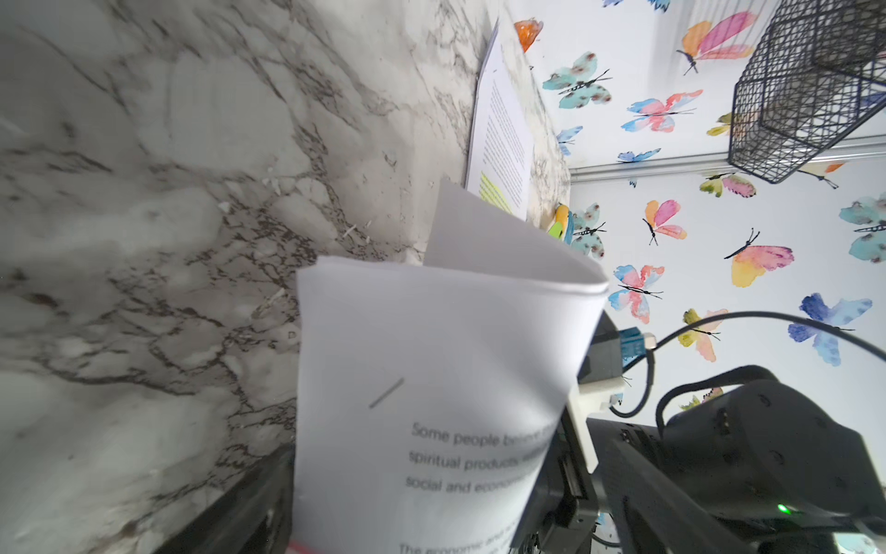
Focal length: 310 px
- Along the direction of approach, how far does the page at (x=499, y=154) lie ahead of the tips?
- I'd say 0.318 meters.
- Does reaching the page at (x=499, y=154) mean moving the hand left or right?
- I'd say right.
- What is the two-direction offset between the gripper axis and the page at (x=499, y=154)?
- It's 0.061 meters right and 0.050 meters up.
